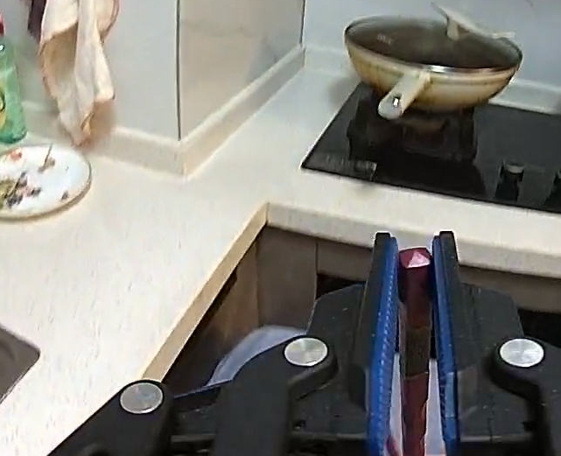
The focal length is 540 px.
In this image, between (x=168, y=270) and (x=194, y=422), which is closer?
(x=194, y=422)

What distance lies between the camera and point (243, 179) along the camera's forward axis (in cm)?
82.8

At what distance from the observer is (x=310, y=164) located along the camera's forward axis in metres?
0.858

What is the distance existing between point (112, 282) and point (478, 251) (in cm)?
48.0

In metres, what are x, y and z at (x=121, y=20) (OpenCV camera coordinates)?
(-0.245, -0.284, 0.725)

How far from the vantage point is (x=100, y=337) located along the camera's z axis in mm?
551

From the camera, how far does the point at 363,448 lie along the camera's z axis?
0.074 metres

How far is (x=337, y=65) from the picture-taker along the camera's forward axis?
1248 mm

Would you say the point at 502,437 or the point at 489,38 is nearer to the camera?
the point at 502,437

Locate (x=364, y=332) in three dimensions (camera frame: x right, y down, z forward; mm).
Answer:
(14, 18, 93)

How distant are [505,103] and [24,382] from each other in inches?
42.57

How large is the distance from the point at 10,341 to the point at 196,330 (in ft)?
0.735

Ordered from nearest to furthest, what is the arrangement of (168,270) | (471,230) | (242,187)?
(168,270), (471,230), (242,187)

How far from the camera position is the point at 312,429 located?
0.077 metres

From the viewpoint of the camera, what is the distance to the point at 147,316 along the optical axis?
0.581m

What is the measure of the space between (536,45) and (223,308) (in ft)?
2.921

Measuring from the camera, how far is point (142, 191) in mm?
785

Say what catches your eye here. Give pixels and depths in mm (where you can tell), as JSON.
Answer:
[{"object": "L-shaped white counter", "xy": [132, 239], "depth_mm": 691}, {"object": "dark maroon chopstick", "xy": [414, 423]}, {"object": "green soap bottle", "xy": [1, 90], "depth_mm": 824}, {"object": "black hob", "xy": [517, 160]}, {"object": "patterned plate", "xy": [29, 181], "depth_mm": 764}]
